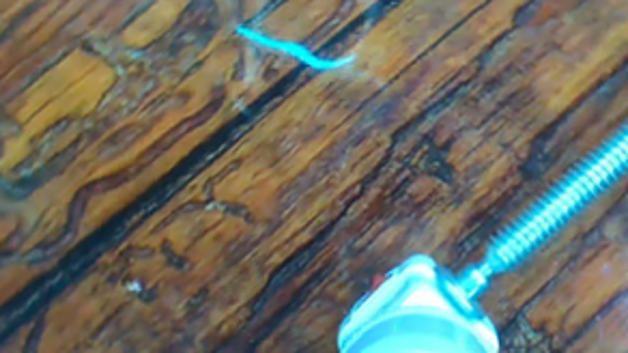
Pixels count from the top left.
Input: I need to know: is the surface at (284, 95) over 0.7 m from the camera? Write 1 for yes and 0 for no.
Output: 0
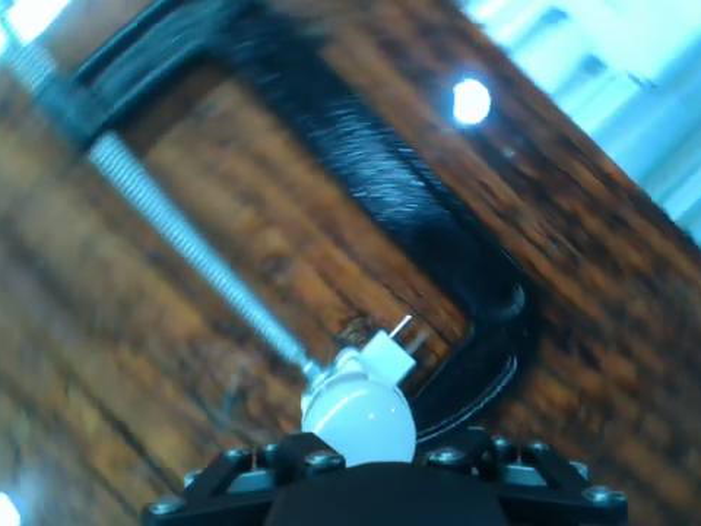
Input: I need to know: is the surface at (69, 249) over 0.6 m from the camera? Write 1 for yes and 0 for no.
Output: 0
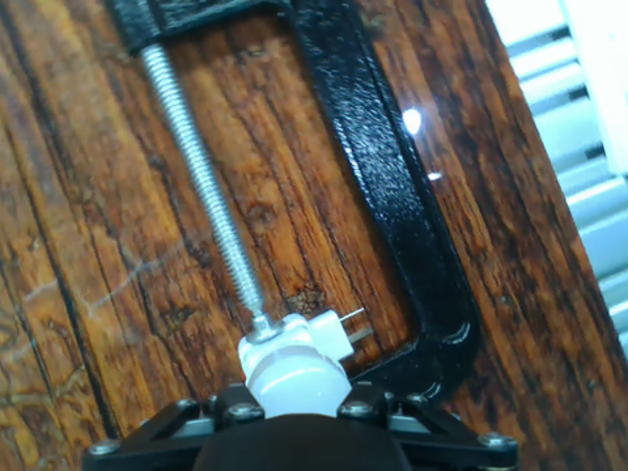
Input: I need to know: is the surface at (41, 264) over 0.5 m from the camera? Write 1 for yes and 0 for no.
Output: 0
